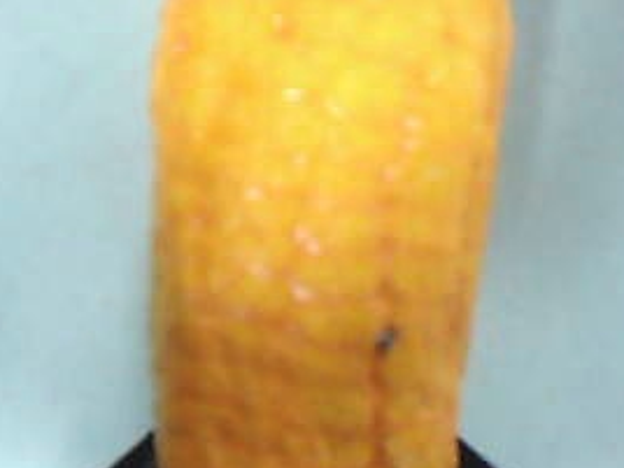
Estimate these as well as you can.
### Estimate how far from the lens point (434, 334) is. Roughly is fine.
97 millimeters

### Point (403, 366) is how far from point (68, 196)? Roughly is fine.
64 millimeters

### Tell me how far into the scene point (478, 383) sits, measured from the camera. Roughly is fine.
145 millimeters

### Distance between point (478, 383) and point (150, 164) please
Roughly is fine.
54 millimeters

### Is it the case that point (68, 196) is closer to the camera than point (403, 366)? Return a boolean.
false

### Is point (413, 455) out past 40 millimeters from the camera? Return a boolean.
true

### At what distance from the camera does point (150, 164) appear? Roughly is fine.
141 millimeters

